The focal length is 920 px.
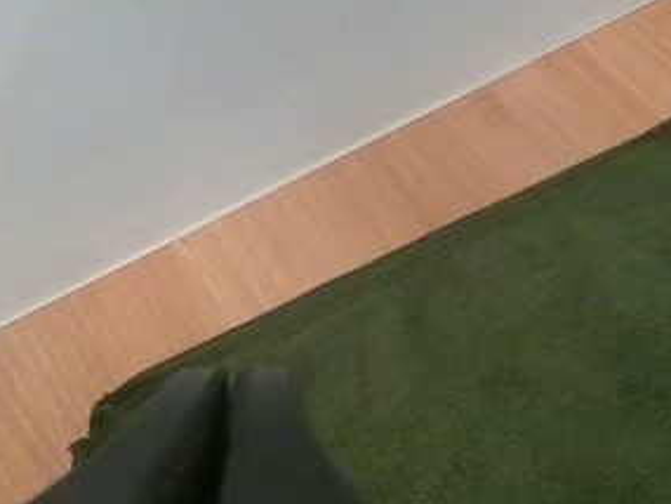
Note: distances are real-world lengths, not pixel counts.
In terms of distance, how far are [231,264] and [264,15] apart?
10.1cm

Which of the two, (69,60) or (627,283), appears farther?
(627,283)

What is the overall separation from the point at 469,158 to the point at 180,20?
135 millimetres

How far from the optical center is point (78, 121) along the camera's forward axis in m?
0.268

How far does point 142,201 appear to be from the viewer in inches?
12.45

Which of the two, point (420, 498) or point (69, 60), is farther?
point (420, 498)

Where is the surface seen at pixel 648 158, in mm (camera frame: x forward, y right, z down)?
(339, 117, -35)

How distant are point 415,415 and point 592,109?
0.143m

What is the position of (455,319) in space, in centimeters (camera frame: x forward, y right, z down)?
(30.7, 4.0, 2.2)

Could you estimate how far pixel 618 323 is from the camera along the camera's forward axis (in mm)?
310

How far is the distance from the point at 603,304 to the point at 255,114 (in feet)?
0.442

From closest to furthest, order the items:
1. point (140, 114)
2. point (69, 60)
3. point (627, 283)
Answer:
point (69, 60) < point (140, 114) < point (627, 283)

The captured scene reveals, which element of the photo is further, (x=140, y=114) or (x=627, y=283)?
(x=627, y=283)

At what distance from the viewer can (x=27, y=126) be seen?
26.0 centimetres

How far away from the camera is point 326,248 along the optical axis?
335mm

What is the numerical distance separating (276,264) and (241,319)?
0.024 meters

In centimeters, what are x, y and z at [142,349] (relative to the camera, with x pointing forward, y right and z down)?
(32.3, -6.7, 3.4)

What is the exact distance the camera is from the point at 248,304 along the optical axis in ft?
1.075

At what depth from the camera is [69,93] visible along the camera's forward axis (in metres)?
0.257

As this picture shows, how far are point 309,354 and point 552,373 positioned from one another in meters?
0.079

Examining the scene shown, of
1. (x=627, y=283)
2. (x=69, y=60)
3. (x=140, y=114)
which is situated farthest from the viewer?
(x=627, y=283)

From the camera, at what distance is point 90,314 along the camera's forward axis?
0.331 metres

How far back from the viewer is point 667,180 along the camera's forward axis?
1.097 ft
